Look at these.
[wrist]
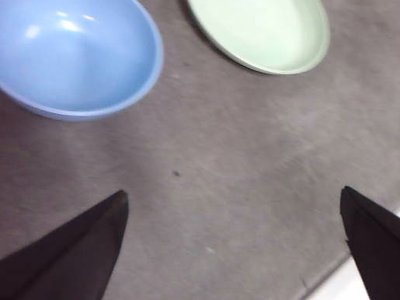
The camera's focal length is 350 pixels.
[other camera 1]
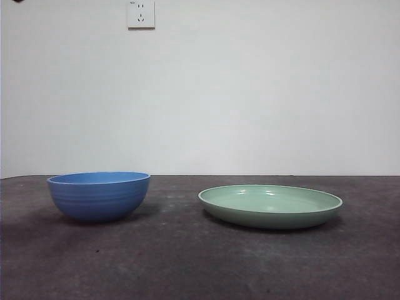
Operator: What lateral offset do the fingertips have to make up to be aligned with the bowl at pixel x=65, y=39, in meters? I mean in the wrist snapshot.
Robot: Left 0.156 meters.
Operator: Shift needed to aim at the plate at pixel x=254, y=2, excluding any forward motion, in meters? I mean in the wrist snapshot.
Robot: Right 0.024 meters, up 0.046 meters.
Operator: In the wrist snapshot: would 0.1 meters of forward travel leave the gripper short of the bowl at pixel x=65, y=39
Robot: Yes.
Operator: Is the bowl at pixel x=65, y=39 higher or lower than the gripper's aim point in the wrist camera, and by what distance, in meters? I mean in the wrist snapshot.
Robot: Up 0.021 meters.
